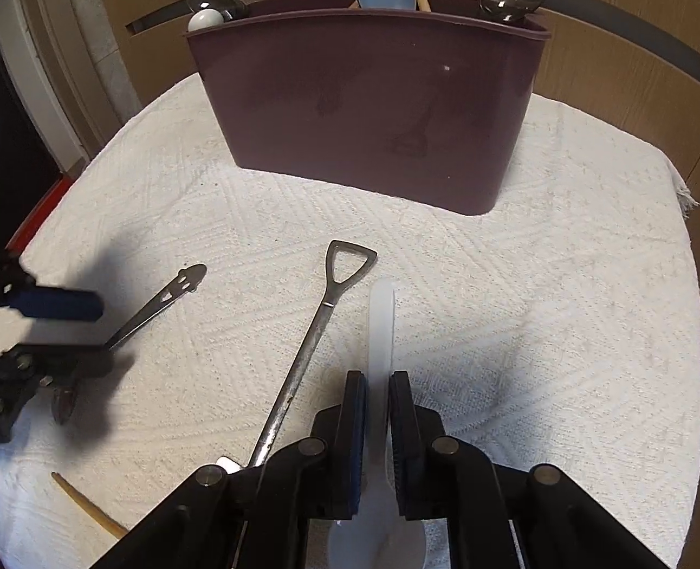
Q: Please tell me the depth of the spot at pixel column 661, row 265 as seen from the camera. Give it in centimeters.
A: 13.8
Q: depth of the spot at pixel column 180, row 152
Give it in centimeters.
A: 24.3
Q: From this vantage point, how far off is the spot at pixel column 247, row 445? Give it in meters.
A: 0.119
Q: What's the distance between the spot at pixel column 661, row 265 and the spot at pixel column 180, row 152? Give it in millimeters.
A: 366
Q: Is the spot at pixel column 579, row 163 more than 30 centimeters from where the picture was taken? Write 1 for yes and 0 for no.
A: 0
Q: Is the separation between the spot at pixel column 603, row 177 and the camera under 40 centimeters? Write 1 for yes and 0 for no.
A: 1
